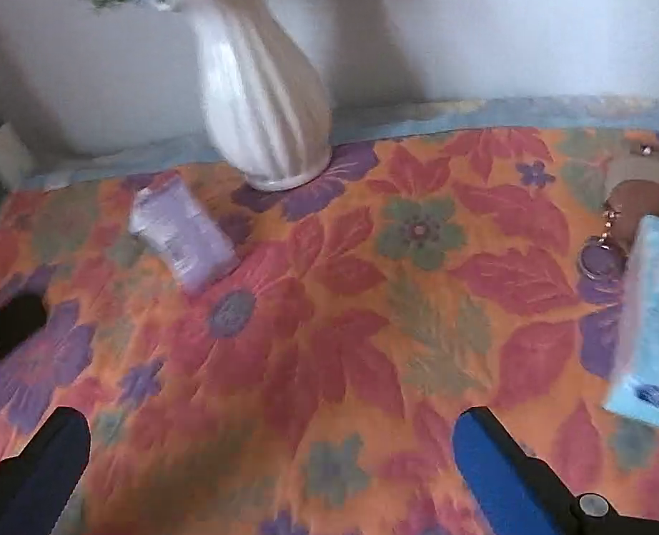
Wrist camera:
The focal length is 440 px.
Input: which is deeper pixel (21, 349) or pixel (349, 47)
Output: Pixel (349, 47).
Input: which is deeper pixel (565, 158) or pixel (413, 25)
Output: Pixel (413, 25).
Input: How far would I have to move to get from pixel (134, 8) to pixel (21, 349) in a straight line?
Output: 334 mm.
Input: What is the distance between pixel (413, 25) and pixel (464, 11), measured point to point?
Output: 49 mm.
Input: Q: distance between pixel (397, 113) and pixel (565, 158)?
Output: 155 mm.
